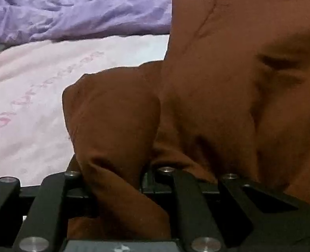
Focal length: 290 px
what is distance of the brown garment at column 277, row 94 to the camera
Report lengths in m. That's 0.127 m.
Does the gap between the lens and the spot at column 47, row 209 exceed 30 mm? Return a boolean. true
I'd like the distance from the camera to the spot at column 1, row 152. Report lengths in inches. Approximately 10.9 in.
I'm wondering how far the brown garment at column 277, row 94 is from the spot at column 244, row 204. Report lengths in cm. Approximately 6.9 cm.
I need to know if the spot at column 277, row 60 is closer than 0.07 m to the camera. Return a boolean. false
